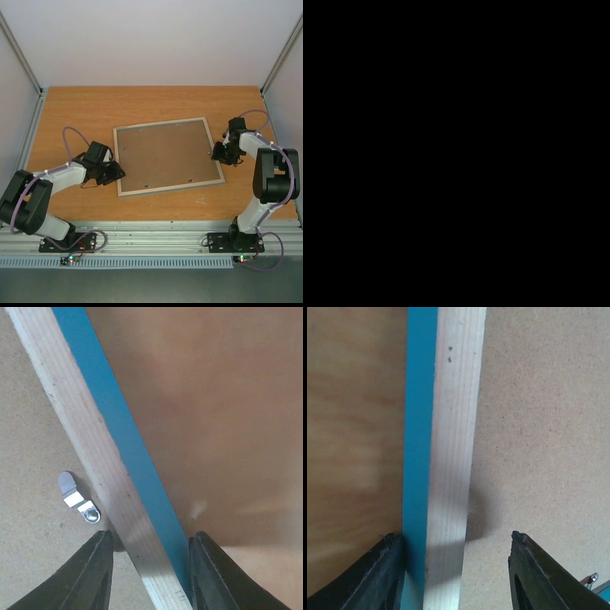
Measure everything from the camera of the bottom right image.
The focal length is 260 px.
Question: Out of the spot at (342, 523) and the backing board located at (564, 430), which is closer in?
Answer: The spot at (342, 523).

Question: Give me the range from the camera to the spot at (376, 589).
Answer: 6.9 centimeters.

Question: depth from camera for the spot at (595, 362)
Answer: 12.7 centimeters.

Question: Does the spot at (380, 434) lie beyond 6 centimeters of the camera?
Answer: Yes.

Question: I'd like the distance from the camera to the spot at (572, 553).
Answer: 16.5 centimeters.

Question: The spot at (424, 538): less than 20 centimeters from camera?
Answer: Yes.

